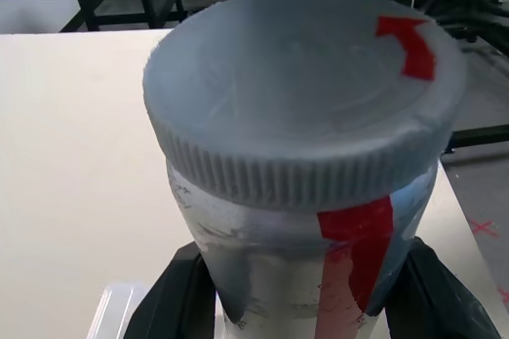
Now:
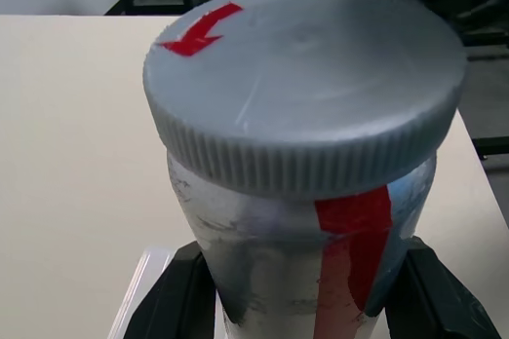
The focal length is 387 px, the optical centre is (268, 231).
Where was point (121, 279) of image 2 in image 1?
[84, 315]
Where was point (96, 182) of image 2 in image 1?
[54, 213]
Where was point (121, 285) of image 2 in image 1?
[84, 323]
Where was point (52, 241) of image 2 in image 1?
[9, 280]
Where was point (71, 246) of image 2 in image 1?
[30, 284]
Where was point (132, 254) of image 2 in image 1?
[94, 288]
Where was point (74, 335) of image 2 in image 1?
out of view
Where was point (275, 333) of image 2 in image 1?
on the gripper
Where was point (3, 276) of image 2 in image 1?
out of view
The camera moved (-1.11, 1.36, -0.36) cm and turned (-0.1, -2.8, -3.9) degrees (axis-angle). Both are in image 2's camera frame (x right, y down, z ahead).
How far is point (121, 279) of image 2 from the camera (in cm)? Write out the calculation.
Match in image 1: (84, 315)
Lens distortion: small
Corrected for the turn = (84, 315) rotated by (0.1, 2.8, 3.9) degrees = (102, 301)
Shift in y = 301 - 279 = 22 px
Pixels from centre = 301 - 231 = 70 px
Depth = (focal length * move down - pixels from centre * move ahead) / shift = (387 * 1.36 - 70 * (-0.36)) / 22 = (526.32 - (-25.2)) / 22 = 551.52 / 22 = 25.1 cm
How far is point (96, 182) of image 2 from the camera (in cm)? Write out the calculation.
Match in image 1: (54, 213)
Lens distortion: small
Corrected for the turn = (54, 213) rotated by (0.1, 2.8, 3.9) degrees = (80, 199)
Shift in y = 199 - 182 = 17 px
Pixels from centre = 199 - 231 = -32 px
Depth = (focal length * move down - pixels from centre * move ahead) / shift = (387 * 1.36 - (-32) * (-0.36)) / 17 = (526.32 - 11.52) / 17 = 514.8 / 17 = 30.3 cm
